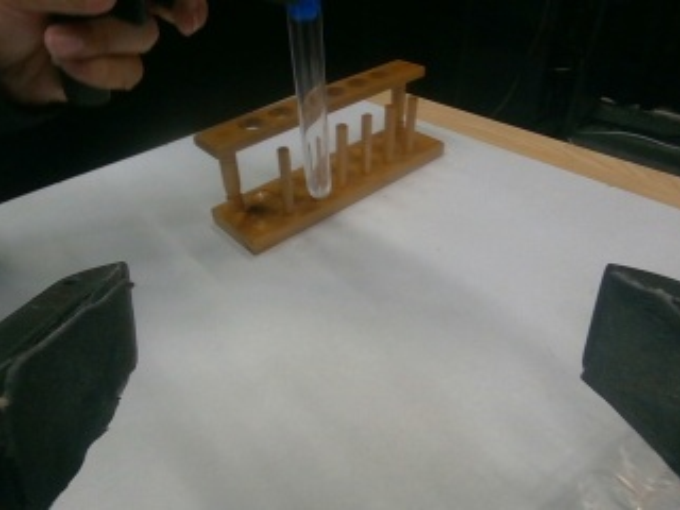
- What's the range from the camera to the spot at pixel 315,406? A rough figure will do. Use a full sentence.
- The spot at pixel 315,406 is at a depth of 26 centimetres.
- How far away does the wooden rack at pixel 341,185 sit from the point where this was shot? A rough figure will do. Use a full sentence.
- Along the camera's viewing axis, the wooden rack at pixel 341,185 is 42 centimetres out.
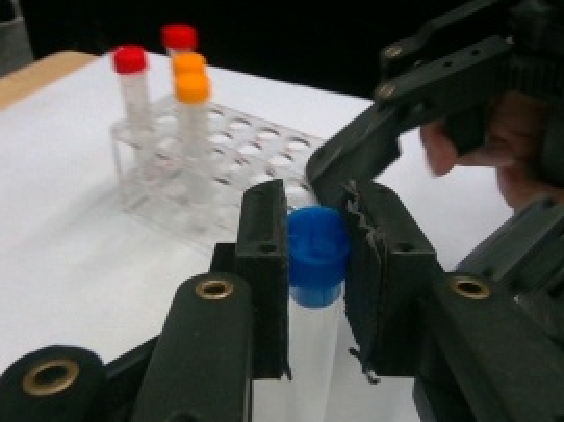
- What's the range from the camera to the tube at pixel 317,256? A rough figure will do. Use a full sentence.
- The tube at pixel 317,256 is at a depth of 9 centimetres.
- How far away does the spot at pixel 533,1 sit from the point where this was shot? A rough figure will do. Use a full sentence.
- Along the camera's viewing axis, the spot at pixel 533,1 is 17 centimetres out.
